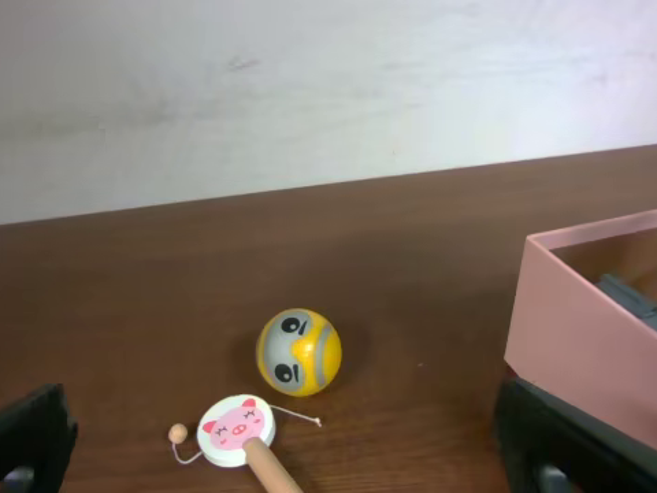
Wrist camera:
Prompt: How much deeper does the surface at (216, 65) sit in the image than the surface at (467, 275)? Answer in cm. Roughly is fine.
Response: 13 centimeters

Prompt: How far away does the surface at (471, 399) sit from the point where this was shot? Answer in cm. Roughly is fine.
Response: 30 centimeters

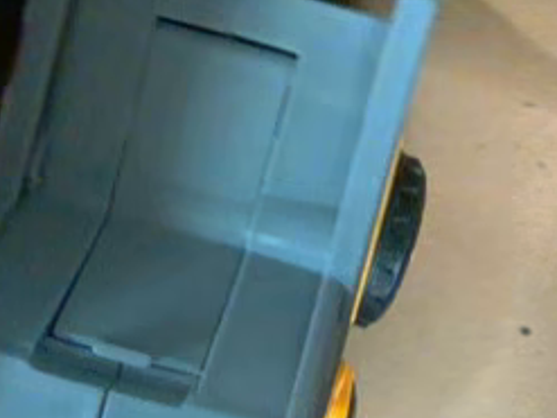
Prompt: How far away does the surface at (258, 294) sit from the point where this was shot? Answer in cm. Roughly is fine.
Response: 9 centimeters

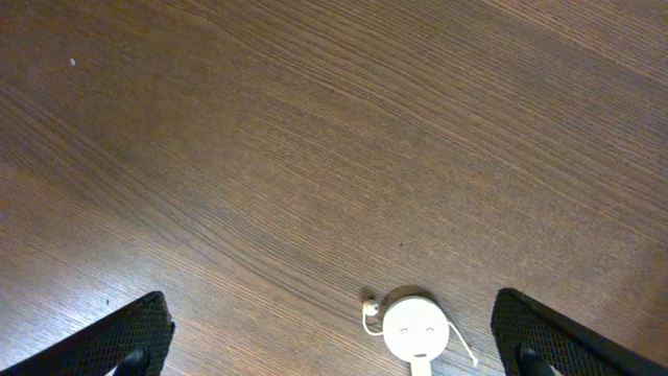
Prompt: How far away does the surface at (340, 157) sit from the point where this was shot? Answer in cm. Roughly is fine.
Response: 27 centimeters

